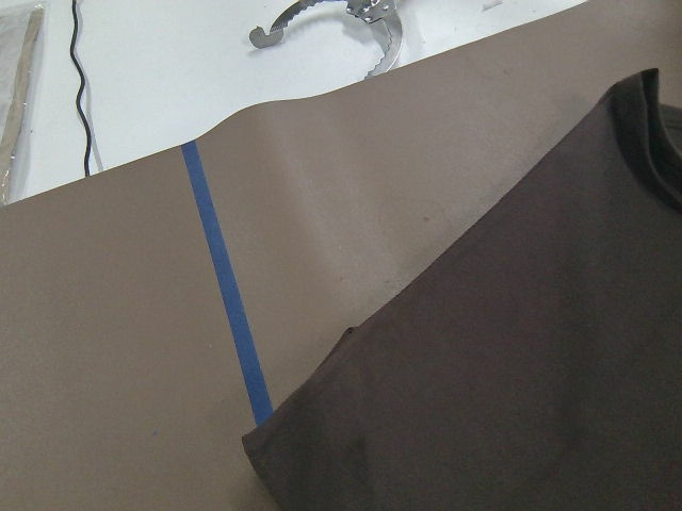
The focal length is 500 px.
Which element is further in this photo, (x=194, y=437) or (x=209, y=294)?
(x=209, y=294)

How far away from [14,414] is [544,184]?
0.322 metres

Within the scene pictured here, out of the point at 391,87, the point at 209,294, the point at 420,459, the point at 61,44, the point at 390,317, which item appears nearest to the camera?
the point at 420,459

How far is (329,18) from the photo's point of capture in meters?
0.520

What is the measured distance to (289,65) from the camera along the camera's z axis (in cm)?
49.9

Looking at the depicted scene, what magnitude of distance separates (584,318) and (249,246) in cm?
18.8

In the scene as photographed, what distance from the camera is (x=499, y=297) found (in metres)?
0.266

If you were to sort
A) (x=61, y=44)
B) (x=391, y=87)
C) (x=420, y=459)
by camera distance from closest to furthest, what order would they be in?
(x=420, y=459), (x=391, y=87), (x=61, y=44)

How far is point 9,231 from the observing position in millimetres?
318

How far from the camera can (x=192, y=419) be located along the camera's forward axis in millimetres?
255

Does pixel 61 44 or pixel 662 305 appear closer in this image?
pixel 662 305

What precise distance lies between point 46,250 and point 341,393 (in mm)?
208

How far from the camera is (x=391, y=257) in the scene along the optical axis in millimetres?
283

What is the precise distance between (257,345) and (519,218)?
16.3cm

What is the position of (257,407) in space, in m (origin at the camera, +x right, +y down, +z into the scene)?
(-0.043, 0.076, 0.254)

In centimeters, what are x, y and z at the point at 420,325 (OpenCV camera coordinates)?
(4.2, 3.5, 26.3)

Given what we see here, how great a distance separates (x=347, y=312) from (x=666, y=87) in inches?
9.93

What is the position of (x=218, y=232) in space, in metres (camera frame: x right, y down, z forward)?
(-0.075, -0.016, 0.302)

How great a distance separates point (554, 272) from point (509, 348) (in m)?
0.051

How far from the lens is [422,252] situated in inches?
11.11

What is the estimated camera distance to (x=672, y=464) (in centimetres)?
22.4

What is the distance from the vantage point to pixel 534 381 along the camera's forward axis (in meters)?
0.246

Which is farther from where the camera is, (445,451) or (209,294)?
(209,294)
